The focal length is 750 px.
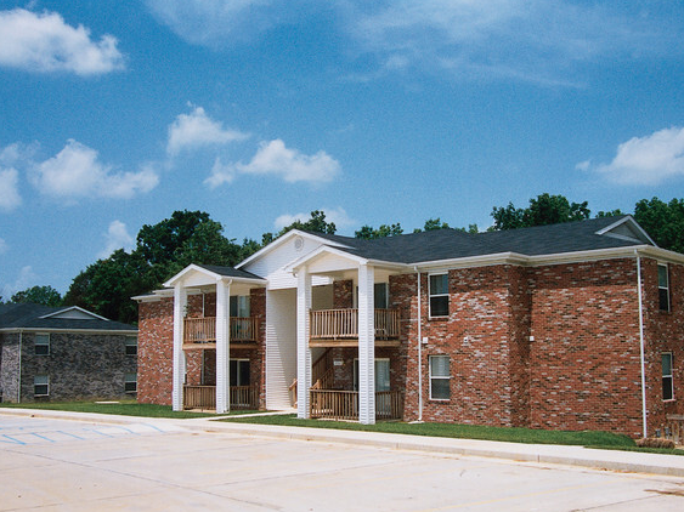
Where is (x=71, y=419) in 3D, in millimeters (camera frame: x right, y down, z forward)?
(-10759, 6494, 30185)

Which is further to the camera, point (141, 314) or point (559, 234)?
point (141, 314)

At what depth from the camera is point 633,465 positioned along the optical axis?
47.8 ft

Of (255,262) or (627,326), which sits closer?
(627,326)

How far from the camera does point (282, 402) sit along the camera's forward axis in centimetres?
3168

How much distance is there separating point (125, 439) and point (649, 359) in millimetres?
15499

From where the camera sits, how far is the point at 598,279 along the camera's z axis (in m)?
22.7

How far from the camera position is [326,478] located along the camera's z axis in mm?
14158

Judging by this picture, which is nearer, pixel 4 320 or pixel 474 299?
pixel 474 299

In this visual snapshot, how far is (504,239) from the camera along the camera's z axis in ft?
91.3

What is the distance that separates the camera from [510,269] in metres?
23.8

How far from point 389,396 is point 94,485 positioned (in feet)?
46.2

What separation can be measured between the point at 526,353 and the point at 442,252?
4.54 metres

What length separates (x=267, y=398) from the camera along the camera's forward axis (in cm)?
3134

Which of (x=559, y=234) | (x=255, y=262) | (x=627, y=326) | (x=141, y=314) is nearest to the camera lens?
(x=627, y=326)

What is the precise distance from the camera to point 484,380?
24.0 m

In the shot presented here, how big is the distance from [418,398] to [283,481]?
12.4 m

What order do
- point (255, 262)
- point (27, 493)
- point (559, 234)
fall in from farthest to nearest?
point (255, 262) → point (559, 234) → point (27, 493)

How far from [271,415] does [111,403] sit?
16.2 meters

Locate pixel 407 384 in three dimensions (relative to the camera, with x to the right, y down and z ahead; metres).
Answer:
(2.28, 4.46, 26.13)

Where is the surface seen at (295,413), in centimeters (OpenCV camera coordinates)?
(-183, 624, 2990)

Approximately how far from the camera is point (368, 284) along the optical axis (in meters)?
25.5

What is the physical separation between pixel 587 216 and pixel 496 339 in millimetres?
42676
